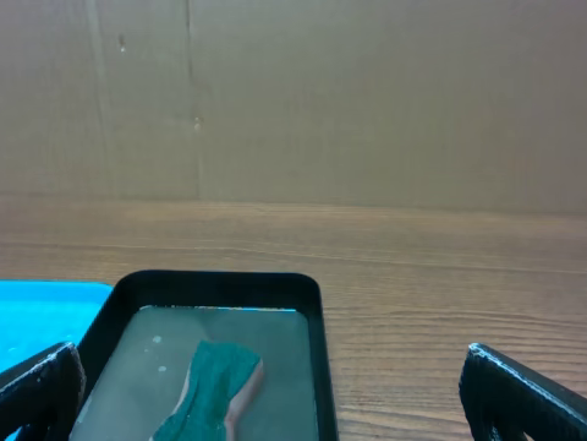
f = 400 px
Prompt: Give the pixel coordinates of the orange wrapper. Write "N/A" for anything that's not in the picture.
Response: N/A

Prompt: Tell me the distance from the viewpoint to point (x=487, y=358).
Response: 3.4 inches

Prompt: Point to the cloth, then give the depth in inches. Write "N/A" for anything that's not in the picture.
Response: (x=213, y=386), 10.7 inches

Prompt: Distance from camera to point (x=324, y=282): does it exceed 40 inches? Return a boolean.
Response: false

